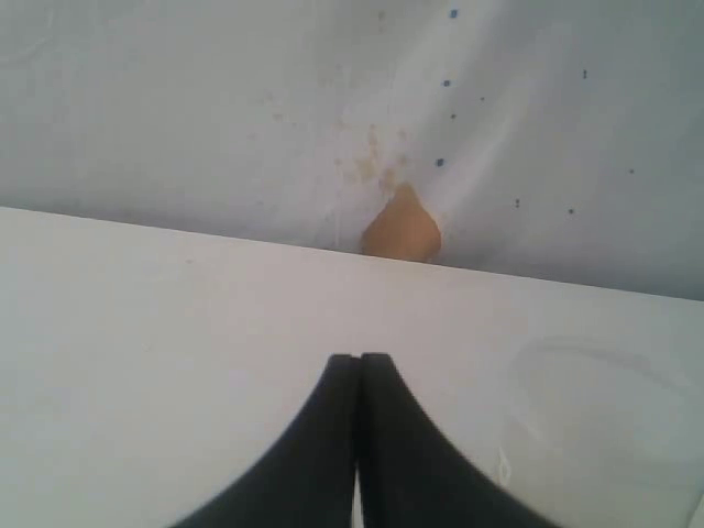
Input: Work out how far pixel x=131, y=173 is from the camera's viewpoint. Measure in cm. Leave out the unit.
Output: 61.9
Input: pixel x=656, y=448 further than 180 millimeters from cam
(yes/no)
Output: yes
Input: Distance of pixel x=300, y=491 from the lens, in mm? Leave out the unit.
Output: 67
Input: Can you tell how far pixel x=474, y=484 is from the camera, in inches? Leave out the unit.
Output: 2.7
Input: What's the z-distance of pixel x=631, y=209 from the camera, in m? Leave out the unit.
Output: 0.631
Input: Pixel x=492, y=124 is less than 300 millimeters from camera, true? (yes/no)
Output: no
